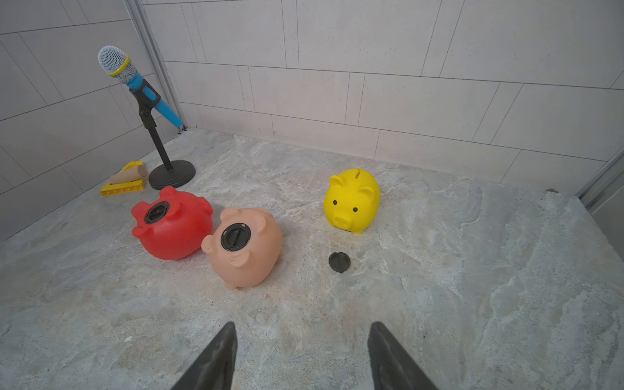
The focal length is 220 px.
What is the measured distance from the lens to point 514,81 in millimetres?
432

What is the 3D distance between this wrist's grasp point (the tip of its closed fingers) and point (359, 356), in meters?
0.243

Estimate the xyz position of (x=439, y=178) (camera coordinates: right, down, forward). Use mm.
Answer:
(339, -65, 539)

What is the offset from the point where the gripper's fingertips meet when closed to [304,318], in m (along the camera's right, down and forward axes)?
(0.004, 0.101, 0.226)

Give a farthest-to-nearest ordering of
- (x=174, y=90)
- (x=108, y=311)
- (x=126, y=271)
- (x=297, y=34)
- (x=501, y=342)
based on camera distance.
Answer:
1. (x=174, y=90)
2. (x=297, y=34)
3. (x=126, y=271)
4. (x=108, y=311)
5. (x=501, y=342)

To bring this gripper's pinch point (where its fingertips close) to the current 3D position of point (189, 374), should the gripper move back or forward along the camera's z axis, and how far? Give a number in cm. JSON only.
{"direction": "back", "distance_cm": 2.8}

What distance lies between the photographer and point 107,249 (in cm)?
42.4

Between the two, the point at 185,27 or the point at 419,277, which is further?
the point at 185,27

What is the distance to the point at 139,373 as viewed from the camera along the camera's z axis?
28.1 centimetres

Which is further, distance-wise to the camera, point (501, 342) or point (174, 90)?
point (174, 90)

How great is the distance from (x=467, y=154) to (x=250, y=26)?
2.031 ft

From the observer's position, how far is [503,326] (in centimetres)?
30.4

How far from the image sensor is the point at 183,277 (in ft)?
1.229

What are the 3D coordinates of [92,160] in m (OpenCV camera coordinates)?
(-0.632, -0.133, 0.660)

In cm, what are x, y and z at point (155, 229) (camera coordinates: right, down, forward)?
(-22.5, 3.2, 33.7)

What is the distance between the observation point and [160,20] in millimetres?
662

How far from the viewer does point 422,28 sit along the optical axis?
433mm

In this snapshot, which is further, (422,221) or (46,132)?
(46,132)

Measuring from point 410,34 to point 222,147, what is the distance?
0.548 m

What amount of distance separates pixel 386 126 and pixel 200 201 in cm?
47.5

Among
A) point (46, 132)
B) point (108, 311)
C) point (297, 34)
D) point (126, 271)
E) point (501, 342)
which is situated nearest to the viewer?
point (501, 342)

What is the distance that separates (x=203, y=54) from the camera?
0.663 metres

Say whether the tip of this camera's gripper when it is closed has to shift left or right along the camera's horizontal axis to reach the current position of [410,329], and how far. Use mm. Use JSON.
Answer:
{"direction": "right", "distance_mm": 151}

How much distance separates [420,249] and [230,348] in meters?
0.394

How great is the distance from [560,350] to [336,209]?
1.105 feet

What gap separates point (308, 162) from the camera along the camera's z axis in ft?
1.985

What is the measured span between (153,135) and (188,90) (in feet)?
1.073
